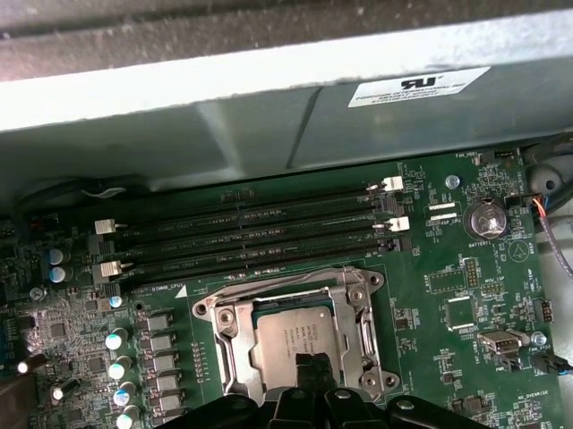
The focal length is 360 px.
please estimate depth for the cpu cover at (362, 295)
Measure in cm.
18.6 centimeters
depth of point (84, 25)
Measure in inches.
1.6 inches
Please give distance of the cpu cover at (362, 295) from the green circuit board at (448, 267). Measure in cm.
5.3 centimeters
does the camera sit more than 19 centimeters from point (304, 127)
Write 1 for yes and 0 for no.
0
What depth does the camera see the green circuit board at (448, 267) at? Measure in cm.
19.6 centimeters
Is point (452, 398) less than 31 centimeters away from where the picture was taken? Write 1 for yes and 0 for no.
1
